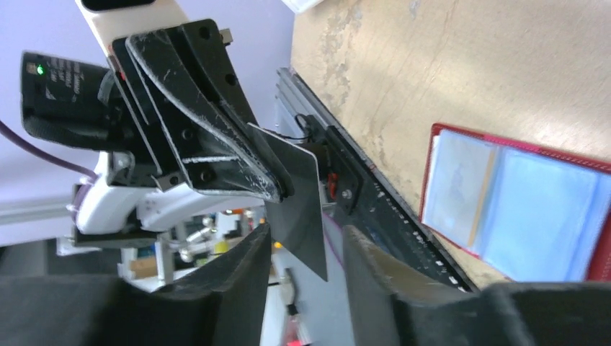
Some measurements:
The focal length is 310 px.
- lateral correction for the red cover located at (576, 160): Right 16.3 cm.
- fingertip plane to the red cover: 5.3 cm.
